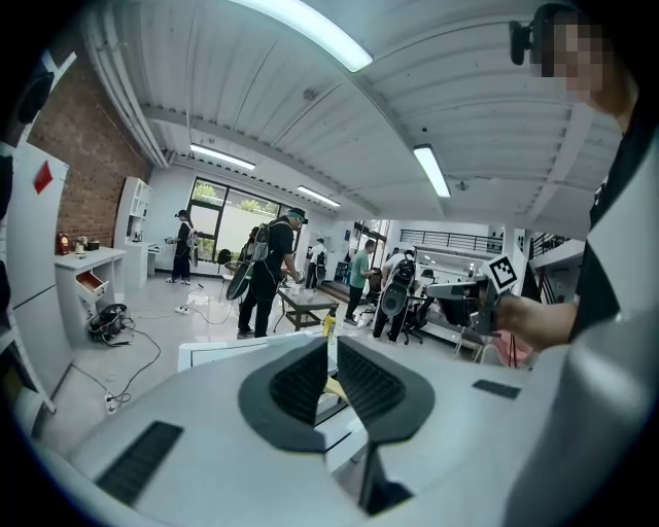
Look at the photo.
Camera distance of the spot at (257,293)? A rough figure will do.
Approximately 1.5 m.
How far does the camera sit from the spot at (253,343)? A rough figure will do.
0.6 m or so.
i need the depth for the spot at (231,206)
A rough figure will do.
It's 3.7 m away.
What's the z-distance of the spot at (236,130) from the camera? A rough figure will do.
About 1.8 m.
Along the viewing direction, how far away is the spot at (463,176)? A rough figure will do.
Roughly 1.8 m from the viewpoint.
